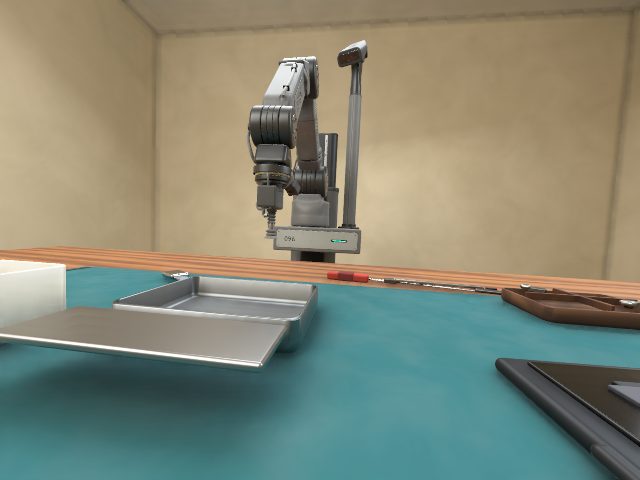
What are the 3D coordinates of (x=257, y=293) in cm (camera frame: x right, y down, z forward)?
(-7.1, 6.1, 28.9)

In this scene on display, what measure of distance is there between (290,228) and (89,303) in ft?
1.967

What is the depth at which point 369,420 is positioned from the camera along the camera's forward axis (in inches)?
4.76

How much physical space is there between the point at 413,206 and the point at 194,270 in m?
1.993

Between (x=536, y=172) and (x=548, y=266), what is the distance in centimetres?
76.3

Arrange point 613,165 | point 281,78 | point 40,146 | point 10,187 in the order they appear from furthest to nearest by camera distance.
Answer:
point 613,165, point 40,146, point 10,187, point 281,78

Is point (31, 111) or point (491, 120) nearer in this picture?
point (31, 111)

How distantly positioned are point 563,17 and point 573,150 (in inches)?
40.04

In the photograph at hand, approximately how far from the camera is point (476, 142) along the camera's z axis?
2.073 metres

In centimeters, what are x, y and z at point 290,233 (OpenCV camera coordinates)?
(-9.7, -2.1, 83.7)

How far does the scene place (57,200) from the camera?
1645mm

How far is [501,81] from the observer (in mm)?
2028

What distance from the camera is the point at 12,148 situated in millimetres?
1416

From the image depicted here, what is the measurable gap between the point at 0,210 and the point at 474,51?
3.339 metres

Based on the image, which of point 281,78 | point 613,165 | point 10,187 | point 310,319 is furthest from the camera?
point 613,165

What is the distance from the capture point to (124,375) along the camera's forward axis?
14.7 cm

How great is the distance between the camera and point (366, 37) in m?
2.139

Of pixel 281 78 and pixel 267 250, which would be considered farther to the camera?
pixel 267 250

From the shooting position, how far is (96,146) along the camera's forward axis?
1.874 m

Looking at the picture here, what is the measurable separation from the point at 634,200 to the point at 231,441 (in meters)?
2.890

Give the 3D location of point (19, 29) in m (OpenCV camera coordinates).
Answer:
(-1.680, -1.177, 1.420)

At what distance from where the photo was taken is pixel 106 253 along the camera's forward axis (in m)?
0.666

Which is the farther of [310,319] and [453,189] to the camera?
[453,189]
